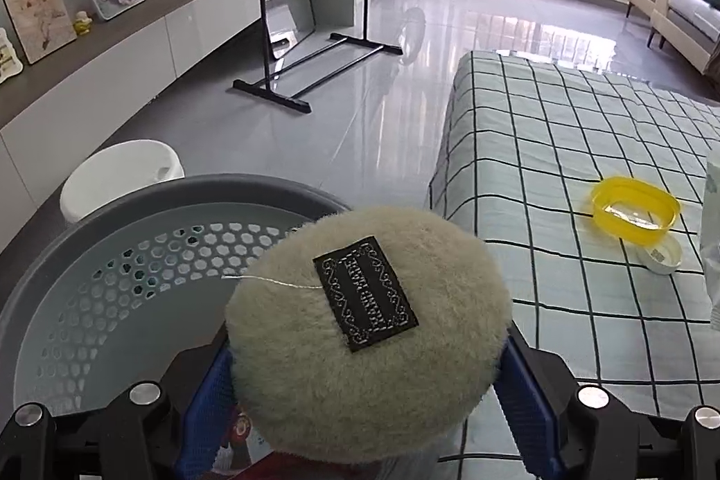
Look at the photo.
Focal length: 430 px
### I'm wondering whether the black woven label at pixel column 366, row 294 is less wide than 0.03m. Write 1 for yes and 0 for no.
1

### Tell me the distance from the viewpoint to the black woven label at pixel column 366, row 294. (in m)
0.091

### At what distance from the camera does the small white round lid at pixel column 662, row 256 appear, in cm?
25.9

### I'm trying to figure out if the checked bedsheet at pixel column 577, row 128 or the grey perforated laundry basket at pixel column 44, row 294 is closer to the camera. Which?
grey perforated laundry basket

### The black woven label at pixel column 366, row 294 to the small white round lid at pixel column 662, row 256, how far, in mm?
276

